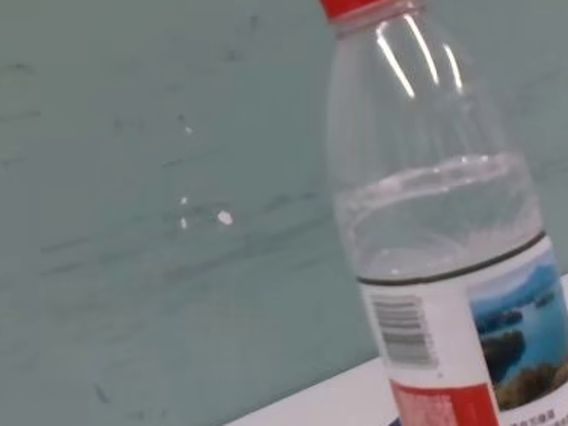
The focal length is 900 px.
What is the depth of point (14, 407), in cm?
52.6
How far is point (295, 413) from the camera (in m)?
0.559
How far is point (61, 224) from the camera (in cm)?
52.6
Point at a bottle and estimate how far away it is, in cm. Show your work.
Position in the image: (435, 201)
Opposite edges: (351, 265), (538, 208)
Apparent size = sqrt((538 - 351)^2 + (265 - 208)^2) = 195 px
Actual size: about 6.1 cm
Depth = focal length * actual size / apparent size = 900 * 6.1 / 195 = 28.2 cm
